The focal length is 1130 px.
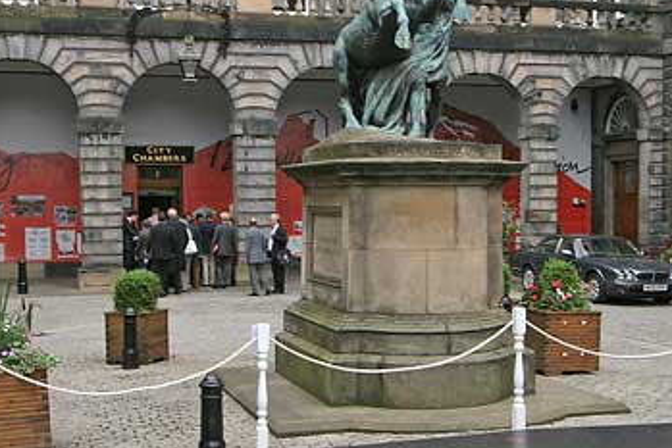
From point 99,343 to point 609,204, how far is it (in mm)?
20930

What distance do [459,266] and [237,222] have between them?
1781 centimetres

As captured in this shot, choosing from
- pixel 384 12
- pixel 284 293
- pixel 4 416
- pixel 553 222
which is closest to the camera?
pixel 4 416

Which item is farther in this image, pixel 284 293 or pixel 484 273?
pixel 284 293

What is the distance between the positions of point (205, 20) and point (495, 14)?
7.79m

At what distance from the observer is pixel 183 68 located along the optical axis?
85.7 ft

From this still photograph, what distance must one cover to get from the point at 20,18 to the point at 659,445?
2088 centimetres

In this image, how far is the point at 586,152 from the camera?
3442cm

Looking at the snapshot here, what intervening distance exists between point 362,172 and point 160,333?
5.22 meters

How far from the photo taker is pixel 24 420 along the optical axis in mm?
9302

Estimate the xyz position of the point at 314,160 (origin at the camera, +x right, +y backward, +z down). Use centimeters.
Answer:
(-21, -1130, -63)

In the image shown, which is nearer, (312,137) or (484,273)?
(484,273)

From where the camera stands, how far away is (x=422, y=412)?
10.2 meters

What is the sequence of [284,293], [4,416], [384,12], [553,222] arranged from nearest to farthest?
[4,416] < [384,12] < [284,293] < [553,222]

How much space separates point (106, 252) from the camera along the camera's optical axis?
2695 centimetres

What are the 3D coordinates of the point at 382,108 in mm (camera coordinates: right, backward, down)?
(466, -11464, -1161)

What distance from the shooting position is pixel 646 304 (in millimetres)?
22819

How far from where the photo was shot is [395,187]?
1044 cm

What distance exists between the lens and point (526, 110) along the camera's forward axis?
30.0 meters

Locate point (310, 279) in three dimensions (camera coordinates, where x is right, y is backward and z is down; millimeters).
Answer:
(-267, -12083, 597)

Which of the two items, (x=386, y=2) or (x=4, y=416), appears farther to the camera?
(x=386, y=2)

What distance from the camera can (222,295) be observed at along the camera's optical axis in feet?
81.6

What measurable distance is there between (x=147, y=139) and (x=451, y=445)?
2240 centimetres
